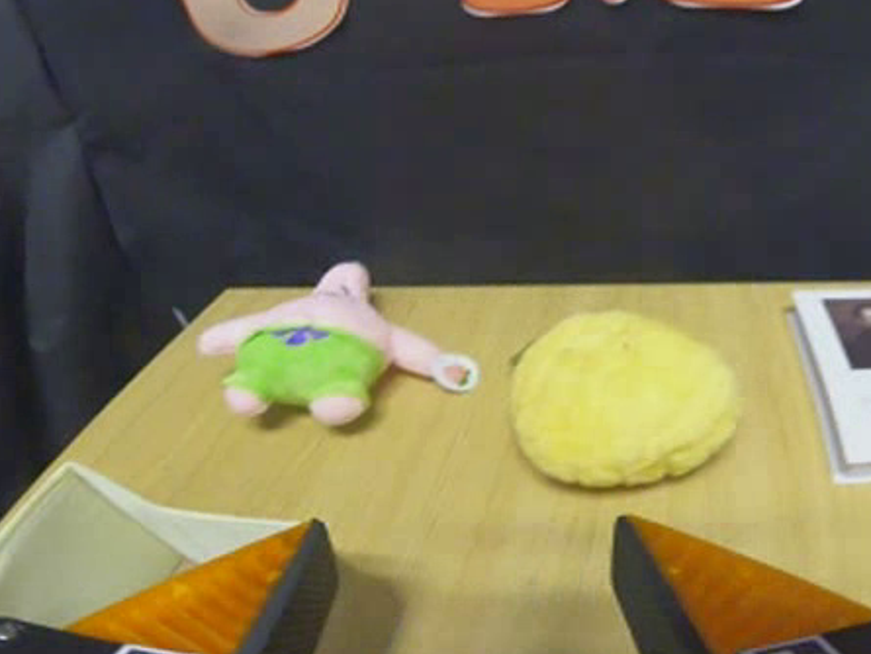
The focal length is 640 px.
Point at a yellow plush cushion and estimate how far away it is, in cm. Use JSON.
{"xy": [623, 408], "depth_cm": 38.9}
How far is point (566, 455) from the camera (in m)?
0.39
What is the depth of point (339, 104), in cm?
64.8
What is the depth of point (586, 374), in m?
0.41
